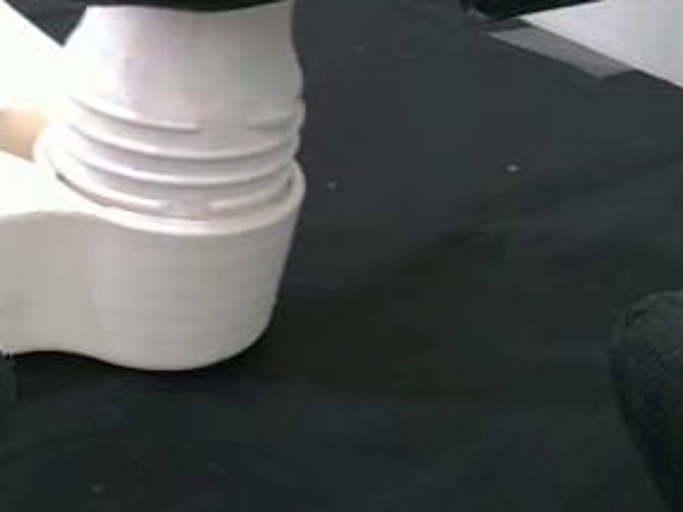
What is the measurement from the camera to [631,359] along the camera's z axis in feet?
0.327

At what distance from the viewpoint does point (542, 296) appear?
263mm

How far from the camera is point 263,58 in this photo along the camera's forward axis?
17.5cm

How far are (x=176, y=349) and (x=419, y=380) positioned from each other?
0.183 feet

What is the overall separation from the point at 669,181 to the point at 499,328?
5.14 inches

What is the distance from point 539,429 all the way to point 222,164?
0.298ft

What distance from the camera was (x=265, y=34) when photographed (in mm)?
173

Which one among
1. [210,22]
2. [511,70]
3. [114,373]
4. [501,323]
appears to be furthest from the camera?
[511,70]

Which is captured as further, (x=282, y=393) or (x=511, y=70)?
(x=511, y=70)

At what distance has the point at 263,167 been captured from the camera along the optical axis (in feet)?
0.606

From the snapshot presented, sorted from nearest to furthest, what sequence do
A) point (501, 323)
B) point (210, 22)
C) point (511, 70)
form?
point (210, 22) → point (501, 323) → point (511, 70)

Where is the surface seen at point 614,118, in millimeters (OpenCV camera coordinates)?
(104, -53, 387)

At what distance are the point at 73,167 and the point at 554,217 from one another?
0.171 meters

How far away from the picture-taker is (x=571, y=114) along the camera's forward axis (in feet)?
1.258

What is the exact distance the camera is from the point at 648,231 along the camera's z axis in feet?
1.017

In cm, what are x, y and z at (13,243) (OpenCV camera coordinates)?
(-5.9, -0.2, 17.2)

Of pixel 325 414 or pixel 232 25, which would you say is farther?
pixel 325 414

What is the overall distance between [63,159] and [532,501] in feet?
0.374

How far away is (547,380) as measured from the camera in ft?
0.752

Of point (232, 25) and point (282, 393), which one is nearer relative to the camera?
point (232, 25)

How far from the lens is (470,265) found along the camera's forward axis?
10.62 inches

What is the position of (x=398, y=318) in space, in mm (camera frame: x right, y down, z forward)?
(13, 15, 240)
